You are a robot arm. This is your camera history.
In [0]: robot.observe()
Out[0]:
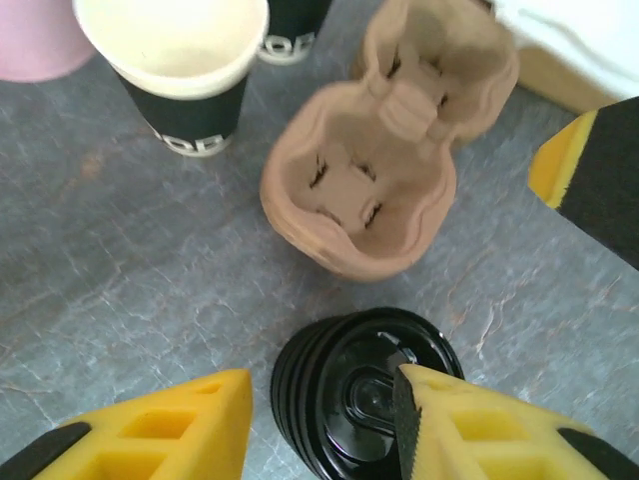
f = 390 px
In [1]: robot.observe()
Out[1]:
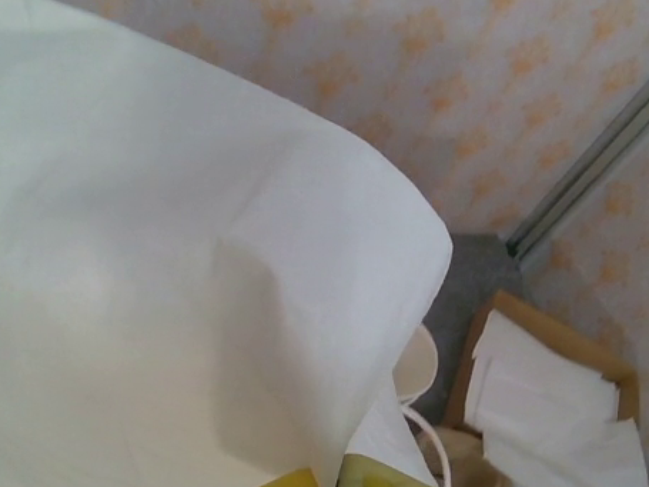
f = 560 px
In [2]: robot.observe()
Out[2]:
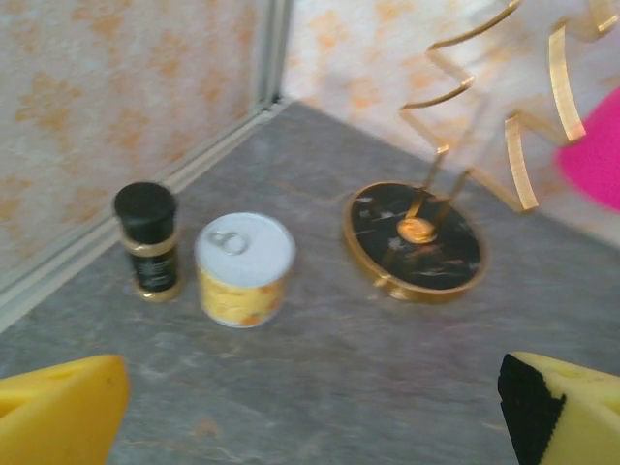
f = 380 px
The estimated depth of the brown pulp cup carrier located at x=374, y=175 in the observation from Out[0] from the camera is 0.274m.
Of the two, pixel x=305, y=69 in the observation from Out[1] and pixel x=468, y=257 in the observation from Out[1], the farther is pixel x=468, y=257 in the observation from Out[1].
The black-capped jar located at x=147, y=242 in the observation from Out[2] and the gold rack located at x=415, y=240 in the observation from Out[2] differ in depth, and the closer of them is the black-capped jar.
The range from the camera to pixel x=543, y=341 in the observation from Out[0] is 0.310m.
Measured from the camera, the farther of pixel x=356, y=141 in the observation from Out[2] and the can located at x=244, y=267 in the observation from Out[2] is pixel x=356, y=141 in the observation from Out[2].
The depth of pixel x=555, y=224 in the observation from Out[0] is 0.337m.
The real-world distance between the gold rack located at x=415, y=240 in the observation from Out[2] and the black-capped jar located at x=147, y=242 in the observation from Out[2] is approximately 0.258m.
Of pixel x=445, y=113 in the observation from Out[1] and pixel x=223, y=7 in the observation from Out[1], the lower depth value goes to pixel x=223, y=7 in the observation from Out[1].
